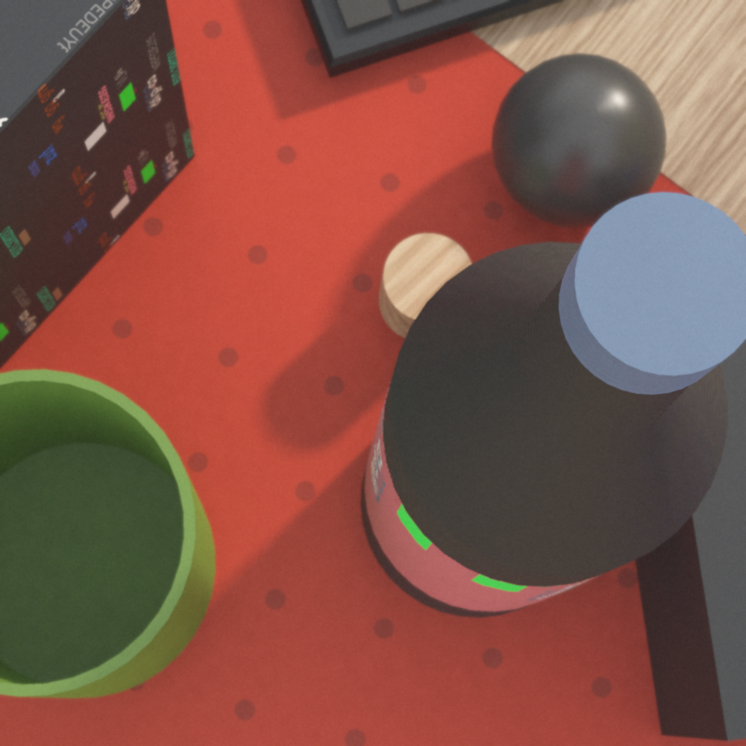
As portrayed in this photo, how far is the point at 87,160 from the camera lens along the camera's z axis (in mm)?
495

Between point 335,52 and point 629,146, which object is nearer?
point 629,146

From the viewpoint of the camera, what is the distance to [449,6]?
587 millimetres

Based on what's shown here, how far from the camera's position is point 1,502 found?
0.559m

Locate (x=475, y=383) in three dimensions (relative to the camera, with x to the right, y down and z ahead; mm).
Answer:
(21, 2, 352)

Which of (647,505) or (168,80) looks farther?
(168,80)

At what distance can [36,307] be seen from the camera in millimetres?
556

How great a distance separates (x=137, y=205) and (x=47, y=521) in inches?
4.24

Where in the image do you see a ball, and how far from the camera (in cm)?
(578,139), 53.7 cm

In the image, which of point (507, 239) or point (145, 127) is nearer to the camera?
point (145, 127)

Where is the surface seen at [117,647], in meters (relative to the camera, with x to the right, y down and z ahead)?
(-0.082, 0.088, 0.552)

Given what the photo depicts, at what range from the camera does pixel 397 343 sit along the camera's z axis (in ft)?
1.899

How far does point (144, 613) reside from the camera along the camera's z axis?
0.554 metres

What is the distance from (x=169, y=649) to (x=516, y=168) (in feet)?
0.606

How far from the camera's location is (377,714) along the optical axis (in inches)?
21.88

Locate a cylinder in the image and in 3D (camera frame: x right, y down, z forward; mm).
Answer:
(417, 277), at (14, -31, 552)

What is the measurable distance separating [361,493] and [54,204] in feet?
0.460

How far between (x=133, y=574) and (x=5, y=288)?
4.11 inches

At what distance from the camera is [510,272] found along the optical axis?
0.370 m
